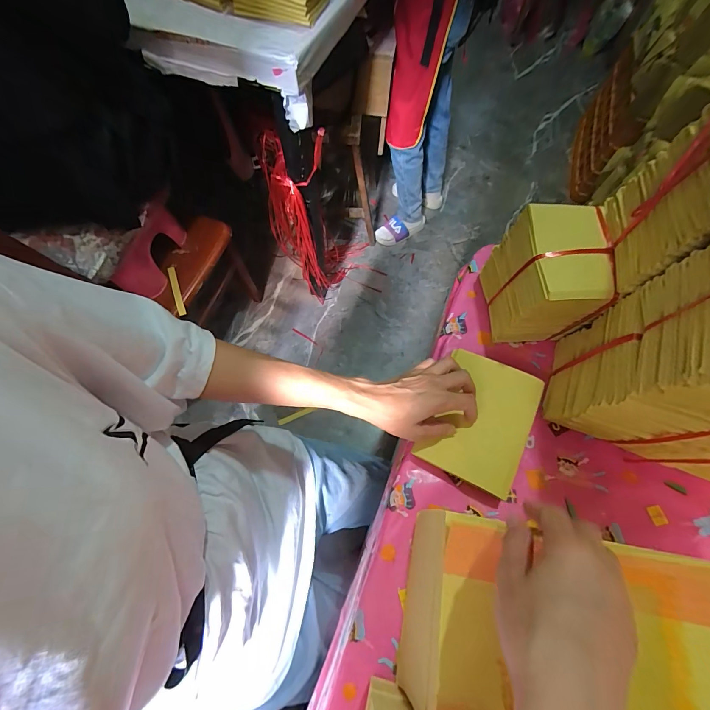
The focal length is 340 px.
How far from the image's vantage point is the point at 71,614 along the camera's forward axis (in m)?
0.171

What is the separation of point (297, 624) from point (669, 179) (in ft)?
2.236

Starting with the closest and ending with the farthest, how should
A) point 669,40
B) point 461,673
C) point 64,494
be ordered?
point 64,494, point 461,673, point 669,40

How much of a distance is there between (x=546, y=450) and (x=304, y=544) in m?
0.373

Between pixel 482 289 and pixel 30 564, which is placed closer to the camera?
pixel 30 564

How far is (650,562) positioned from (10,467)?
0.454 m

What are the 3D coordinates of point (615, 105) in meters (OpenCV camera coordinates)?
(1.052, -1.006, 1.363)

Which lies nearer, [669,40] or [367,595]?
[367,595]

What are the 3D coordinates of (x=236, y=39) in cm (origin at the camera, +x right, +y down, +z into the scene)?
(-22.3, -59.6, 63.7)

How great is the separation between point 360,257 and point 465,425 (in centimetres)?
115.9

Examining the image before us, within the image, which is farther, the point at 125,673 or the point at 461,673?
the point at 461,673

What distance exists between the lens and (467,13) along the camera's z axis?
34.04 inches

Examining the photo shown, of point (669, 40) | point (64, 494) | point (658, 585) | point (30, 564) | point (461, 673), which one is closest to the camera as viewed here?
point (30, 564)

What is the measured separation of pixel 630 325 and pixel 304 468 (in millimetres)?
483

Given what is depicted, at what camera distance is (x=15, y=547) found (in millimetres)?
155

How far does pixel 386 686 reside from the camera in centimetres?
33.1

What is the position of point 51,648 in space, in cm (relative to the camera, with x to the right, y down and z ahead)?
(-14.1, 13.7, 15.7)

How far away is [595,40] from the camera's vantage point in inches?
68.65

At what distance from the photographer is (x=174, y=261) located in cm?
94.3

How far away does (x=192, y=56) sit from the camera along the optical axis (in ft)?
2.148

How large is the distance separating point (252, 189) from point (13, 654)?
1.383 metres

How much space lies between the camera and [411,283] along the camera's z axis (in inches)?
54.98

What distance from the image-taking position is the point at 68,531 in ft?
0.589
